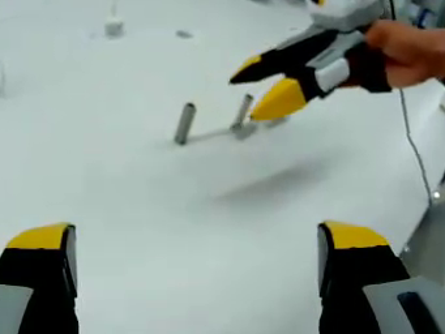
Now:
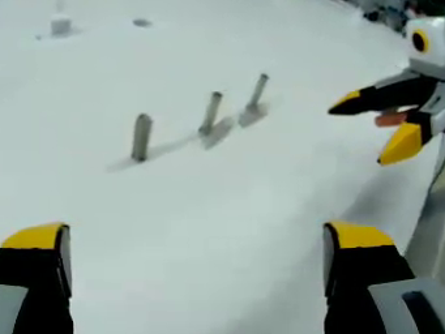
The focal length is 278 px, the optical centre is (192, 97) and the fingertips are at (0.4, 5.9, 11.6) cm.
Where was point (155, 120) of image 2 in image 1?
[197, 111]
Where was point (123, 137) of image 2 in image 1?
[167, 124]
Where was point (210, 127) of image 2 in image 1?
[241, 125]
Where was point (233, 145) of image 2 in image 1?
[263, 141]
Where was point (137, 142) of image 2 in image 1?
[181, 129]
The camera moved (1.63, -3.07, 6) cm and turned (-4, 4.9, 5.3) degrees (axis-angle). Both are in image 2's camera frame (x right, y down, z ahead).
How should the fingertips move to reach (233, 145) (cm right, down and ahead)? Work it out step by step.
In image 1: (263, 141)
Lens distortion: small
Without the rotation = (263, 141) rotated by (4, -4.9, -5.3) degrees = (240, 115)
Parallax in y = 115 - 145 = -30 px
Pixels from centre = 115 - 97 = 18 px
Depth = (focal length * move down - pixels from centre * move ahead) / parallax = (278 * (-3.07) - 18 * 6) / (-30) = (-853.46 - 108) / (-30) = -961.46 / (-30) = 32.0 cm
Right of the camera = (x - centre x) * depth / focal length = (233 - 192) * 32.0 / 278 = 4.7 cm
Down from the camera = (y - centre y) * depth / focal length = (145 - 97) * 32.0 / 278 = 5.5 cm
From the fingertips = (right, down, depth) - fingertips = (4.7, 5.5, 32.0) - (0.4, 5.9, 11.6) = (4.3, -0.4, 20.4) cm
Would the fingertips close on that exact spot? no
